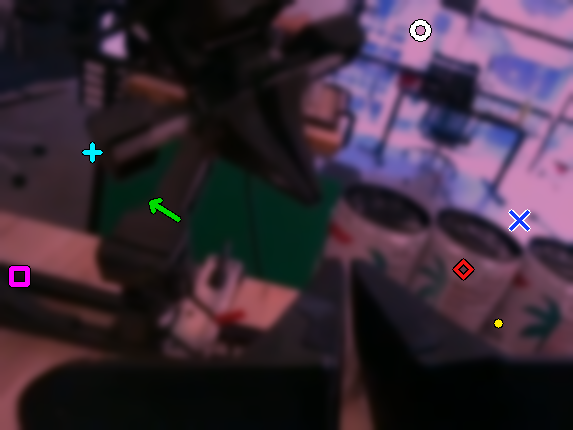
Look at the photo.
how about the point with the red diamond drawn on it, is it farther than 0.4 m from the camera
Nope.
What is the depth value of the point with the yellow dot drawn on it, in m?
0.23 m.
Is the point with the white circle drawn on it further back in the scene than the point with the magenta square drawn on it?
Yep.
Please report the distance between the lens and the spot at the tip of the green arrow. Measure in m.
0.41 m.
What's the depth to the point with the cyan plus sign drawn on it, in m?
2.57 m.
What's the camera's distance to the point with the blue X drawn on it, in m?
3.41 m.
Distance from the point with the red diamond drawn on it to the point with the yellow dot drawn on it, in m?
0.05 m.
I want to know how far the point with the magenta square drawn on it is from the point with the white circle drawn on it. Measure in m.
3.93 m.
